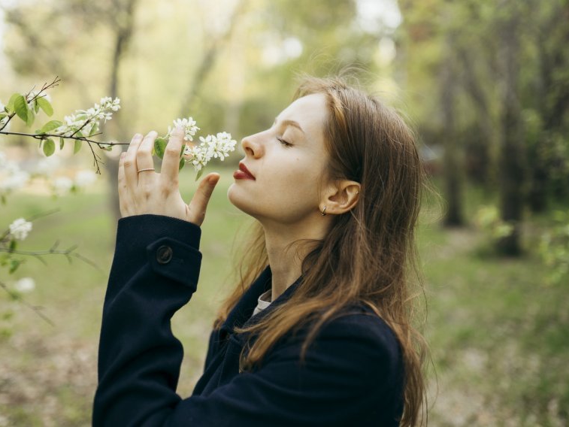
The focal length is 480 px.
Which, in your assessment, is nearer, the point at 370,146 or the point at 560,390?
the point at 370,146

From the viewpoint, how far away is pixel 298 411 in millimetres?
1229

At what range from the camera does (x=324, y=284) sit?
1.55 metres

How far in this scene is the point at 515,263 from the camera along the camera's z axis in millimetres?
9561

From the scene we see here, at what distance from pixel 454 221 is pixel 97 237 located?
9.82 meters

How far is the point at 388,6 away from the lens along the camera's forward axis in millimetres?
11916

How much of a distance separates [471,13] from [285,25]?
724 centimetres

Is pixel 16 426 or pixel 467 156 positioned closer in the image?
pixel 16 426

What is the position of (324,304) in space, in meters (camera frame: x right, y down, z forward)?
(0.11, 0.26, 1.37)

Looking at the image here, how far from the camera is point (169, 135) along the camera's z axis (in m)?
1.52

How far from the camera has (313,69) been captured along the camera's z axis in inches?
93.0

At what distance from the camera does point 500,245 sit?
32.8 feet

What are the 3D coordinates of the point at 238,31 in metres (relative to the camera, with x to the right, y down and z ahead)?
(-1.14, -4.51, 12.05)

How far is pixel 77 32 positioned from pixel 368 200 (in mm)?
10754

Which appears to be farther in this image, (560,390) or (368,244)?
(560,390)

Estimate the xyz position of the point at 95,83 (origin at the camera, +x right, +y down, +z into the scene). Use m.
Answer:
(-4.67, -3.19, 11.96)

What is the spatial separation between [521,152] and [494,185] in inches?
283

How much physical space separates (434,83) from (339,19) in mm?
7347

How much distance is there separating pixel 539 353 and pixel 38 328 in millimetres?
6508

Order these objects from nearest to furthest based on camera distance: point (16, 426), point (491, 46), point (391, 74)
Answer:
point (16, 426) < point (491, 46) < point (391, 74)

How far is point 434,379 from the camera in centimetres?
512

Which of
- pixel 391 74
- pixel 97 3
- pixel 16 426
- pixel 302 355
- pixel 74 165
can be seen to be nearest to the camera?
pixel 302 355

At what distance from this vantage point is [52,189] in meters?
2.91
